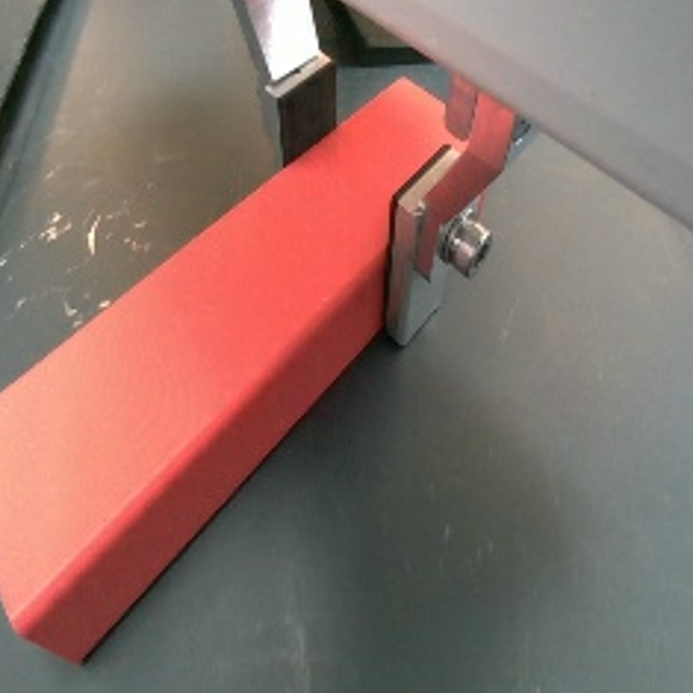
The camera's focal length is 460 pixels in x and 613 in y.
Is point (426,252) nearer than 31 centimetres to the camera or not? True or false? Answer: True.
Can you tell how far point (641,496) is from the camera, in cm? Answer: About 12.0 centimetres.
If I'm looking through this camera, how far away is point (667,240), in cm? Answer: About 16.4 centimetres.
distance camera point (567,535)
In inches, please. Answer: About 4.5 inches.
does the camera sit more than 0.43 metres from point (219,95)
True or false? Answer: False.
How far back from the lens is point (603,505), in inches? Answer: About 4.7 inches.
